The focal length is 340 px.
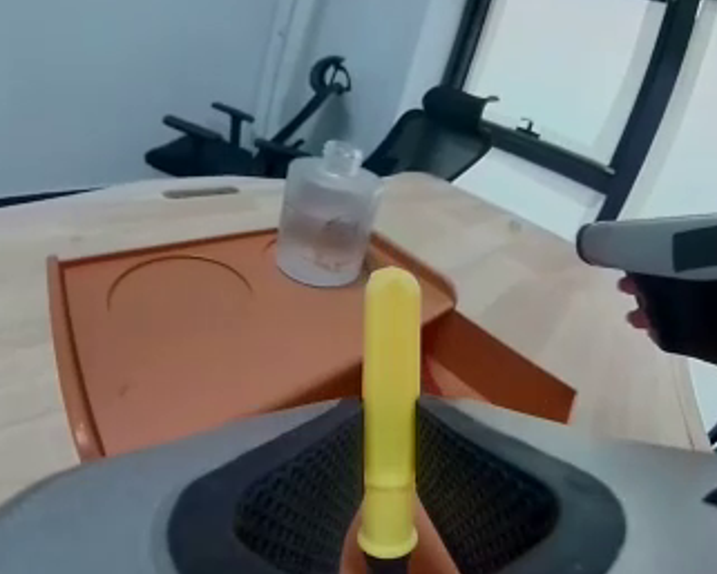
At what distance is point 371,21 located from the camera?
1.254 meters

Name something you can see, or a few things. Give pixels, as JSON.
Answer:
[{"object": "glass jar", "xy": [324, 215]}]

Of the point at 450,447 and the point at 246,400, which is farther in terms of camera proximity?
the point at 246,400

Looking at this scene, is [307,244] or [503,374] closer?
[307,244]

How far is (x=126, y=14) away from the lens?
1127 millimetres

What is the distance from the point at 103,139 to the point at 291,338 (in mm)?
1984

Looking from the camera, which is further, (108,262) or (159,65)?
(159,65)

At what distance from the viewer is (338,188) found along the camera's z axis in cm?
19.2

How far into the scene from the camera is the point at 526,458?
7.0 cm

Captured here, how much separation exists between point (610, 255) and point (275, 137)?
4.403 feet

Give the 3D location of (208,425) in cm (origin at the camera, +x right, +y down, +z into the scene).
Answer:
(-6.1, 5.8, 13.2)

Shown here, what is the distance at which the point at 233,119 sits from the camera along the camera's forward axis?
61.11 inches

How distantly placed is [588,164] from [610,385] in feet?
3.704

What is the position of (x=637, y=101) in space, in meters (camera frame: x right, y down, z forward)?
(0.998, -0.626, 0.862)

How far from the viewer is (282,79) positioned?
1.483 m

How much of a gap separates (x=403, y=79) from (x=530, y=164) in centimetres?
65.5

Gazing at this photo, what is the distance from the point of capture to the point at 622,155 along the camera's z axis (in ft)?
3.154

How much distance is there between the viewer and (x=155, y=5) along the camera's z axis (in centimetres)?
118.0
